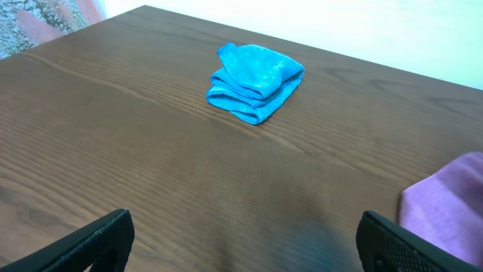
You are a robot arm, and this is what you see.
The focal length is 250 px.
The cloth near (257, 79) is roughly 12 centimeters across.
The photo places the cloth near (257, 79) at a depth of 37 centimeters.
